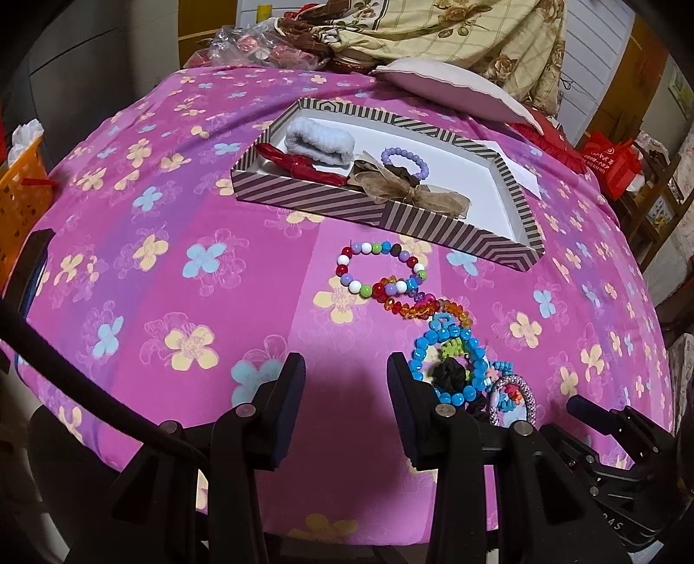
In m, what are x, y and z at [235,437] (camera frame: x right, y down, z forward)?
(-0.033, 0.042, 0.064)

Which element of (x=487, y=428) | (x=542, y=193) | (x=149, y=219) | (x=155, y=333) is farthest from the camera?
(x=542, y=193)

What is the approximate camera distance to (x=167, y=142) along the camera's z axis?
27.3 cm

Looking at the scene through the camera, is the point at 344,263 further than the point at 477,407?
Yes

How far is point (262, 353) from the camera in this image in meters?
0.17

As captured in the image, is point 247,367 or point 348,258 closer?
point 247,367

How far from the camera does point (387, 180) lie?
0.21 m

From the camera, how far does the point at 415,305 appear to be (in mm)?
210

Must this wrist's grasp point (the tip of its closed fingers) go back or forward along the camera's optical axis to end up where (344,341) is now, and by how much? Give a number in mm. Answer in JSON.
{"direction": "forward", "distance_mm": 59}

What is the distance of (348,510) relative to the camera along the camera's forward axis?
0.13 metres

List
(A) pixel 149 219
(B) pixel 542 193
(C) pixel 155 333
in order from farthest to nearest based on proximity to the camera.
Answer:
(B) pixel 542 193
(A) pixel 149 219
(C) pixel 155 333

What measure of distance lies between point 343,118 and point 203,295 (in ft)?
1.11

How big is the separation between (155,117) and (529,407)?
0.73 m

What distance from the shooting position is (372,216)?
0.777 ft

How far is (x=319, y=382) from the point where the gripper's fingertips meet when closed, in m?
0.05

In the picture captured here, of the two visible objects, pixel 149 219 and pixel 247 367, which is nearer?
pixel 247 367

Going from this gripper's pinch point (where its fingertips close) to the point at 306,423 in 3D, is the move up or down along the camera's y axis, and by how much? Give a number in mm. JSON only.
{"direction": "down", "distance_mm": 50}

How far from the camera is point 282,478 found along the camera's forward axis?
0.437 feet

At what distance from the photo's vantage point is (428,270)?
0.23 metres

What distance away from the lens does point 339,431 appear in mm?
156

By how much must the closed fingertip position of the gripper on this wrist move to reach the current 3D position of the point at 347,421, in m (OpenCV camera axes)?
(0.000, 0.050, 0.029)

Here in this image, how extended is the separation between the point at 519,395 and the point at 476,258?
0.476 ft

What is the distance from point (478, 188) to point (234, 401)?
0.39 m

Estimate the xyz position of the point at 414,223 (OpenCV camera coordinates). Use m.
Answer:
(0.062, -0.063, 0.235)

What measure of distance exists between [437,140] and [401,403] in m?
0.41

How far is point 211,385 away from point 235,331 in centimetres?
4.3

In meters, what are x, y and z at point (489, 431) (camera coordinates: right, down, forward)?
(0.047, 0.046, 0.070)
